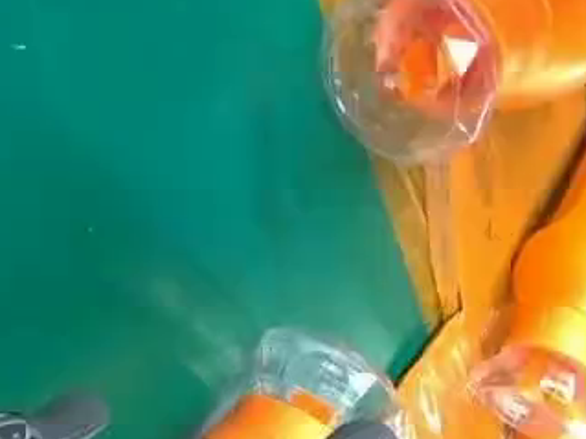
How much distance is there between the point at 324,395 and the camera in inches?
10.74

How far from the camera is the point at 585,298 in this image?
1.413 ft

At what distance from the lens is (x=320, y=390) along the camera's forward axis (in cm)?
27.3

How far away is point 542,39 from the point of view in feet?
1.002
